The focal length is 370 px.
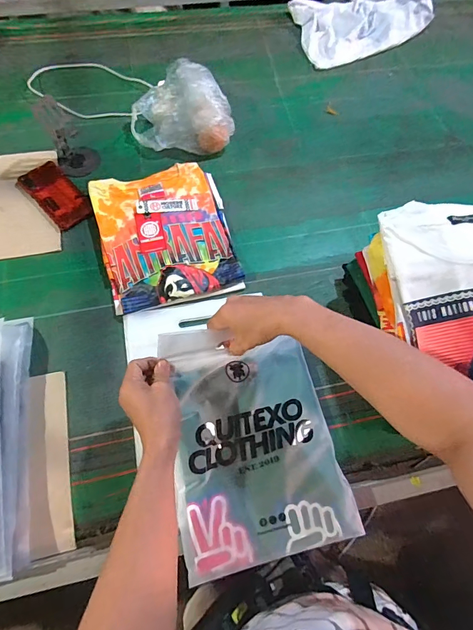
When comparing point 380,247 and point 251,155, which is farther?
point 251,155

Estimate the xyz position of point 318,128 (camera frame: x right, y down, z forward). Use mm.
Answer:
(190, -432, 863)

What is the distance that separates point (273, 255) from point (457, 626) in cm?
121.5

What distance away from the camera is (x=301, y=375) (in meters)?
0.592

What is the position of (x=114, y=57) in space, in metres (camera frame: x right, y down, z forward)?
(-0.319, -0.674, 0.965)

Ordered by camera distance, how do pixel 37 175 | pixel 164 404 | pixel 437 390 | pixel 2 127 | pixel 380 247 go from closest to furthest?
1. pixel 437 390
2. pixel 164 404
3. pixel 380 247
4. pixel 37 175
5. pixel 2 127

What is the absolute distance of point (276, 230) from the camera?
0.761 meters

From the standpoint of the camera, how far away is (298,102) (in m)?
0.903

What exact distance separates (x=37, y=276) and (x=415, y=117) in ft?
2.999

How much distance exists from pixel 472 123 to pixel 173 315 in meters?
0.868

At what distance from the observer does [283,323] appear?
47.0cm

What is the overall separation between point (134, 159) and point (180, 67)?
8.41 inches

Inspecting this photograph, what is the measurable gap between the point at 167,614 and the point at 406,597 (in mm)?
1144

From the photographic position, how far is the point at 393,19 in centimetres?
100.2

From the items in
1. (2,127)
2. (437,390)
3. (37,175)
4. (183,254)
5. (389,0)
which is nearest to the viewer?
(437,390)

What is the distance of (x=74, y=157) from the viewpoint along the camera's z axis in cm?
78.9

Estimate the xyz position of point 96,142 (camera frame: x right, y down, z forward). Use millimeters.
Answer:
(-309, -379, 811)

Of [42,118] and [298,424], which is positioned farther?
[42,118]

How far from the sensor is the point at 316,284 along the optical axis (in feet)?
2.308

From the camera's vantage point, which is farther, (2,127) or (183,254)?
(2,127)

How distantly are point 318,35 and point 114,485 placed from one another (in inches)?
45.73

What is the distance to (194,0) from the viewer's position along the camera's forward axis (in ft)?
4.946

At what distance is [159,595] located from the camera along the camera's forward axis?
1.219 feet
